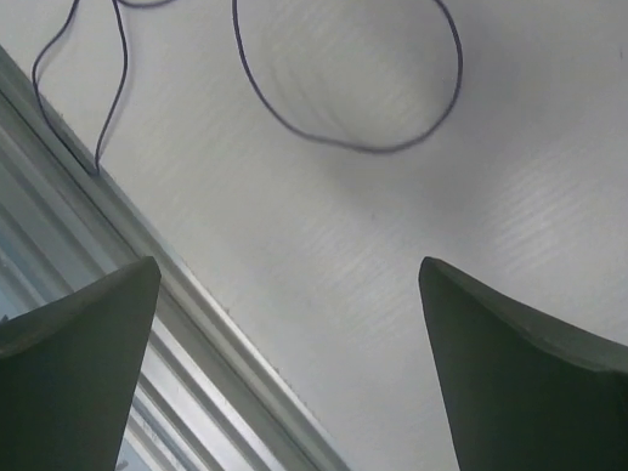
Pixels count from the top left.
### In terms of distance from the camera, does the spot at pixel (197, 95) exceed the spot at pixel (590, 407)? Write 1 for yes and 0 for no.
1

### What's the depth of the spot at pixel (533, 225) in this frame in centimeters? Round it. Leave out the unit.
22

### How far is the spot at pixel (499, 268) from where the picture was taken in centimeters? Round it. Leave out the unit.
23

### Give me the range from the camera to the spot at pixel (378, 179). (in centimeters) Round it. Leave out the unit.
23

